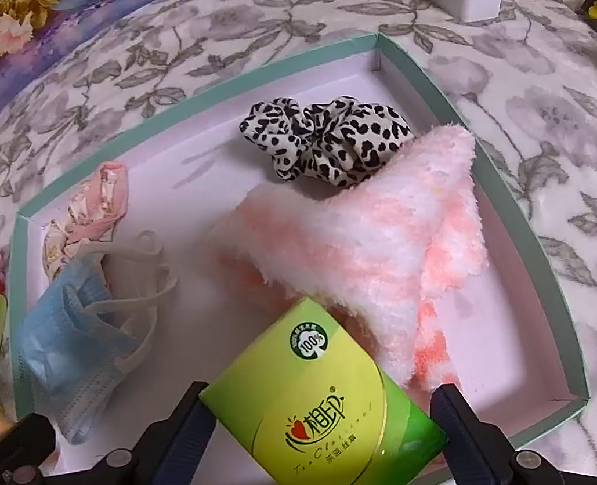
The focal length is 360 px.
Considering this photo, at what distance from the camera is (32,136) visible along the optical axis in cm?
30.8

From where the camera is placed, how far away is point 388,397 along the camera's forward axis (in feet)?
0.299

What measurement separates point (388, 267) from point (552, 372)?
10.4 centimetres

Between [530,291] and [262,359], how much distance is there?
122 millimetres

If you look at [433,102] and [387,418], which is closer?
[387,418]

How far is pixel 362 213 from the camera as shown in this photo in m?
0.100

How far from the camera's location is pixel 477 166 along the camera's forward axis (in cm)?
15.8

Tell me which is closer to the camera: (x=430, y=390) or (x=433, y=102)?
(x=430, y=390)

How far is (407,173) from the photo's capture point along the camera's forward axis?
107mm

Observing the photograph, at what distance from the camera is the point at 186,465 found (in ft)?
0.264

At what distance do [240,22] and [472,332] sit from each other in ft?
1.034

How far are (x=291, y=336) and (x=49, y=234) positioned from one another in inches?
7.39

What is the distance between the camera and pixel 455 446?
8.1 cm

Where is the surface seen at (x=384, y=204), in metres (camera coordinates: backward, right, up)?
(-0.100, 0.025, 0.011)

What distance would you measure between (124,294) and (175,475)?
0.144m

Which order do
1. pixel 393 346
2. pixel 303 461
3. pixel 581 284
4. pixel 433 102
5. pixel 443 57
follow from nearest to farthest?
pixel 303 461 < pixel 393 346 < pixel 581 284 < pixel 433 102 < pixel 443 57

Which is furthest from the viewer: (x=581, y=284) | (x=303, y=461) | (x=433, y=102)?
(x=433, y=102)

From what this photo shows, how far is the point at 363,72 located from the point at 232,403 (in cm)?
21.6

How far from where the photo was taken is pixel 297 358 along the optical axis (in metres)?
0.097

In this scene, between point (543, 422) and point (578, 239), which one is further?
point (578, 239)

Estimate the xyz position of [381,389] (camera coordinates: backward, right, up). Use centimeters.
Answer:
(-9.2, 2.3, -4.1)

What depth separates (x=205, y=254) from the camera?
0.629ft

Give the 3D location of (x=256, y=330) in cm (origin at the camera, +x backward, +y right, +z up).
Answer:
(-16.8, -2.0, -4.2)
